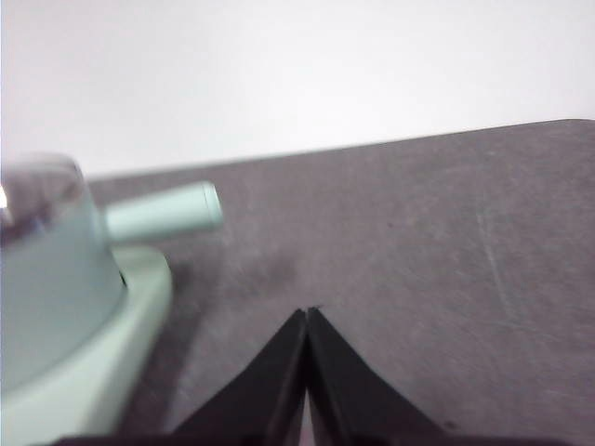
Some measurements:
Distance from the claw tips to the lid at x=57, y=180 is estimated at 25.9 cm.
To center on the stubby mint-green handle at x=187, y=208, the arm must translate left.
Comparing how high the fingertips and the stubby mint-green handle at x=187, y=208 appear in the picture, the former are lower.
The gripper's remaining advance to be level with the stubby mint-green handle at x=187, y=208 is 17.0 cm.
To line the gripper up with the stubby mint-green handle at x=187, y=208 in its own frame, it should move 8.2 cm left and 2.4 cm down.
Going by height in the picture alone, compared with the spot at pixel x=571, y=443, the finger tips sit higher.
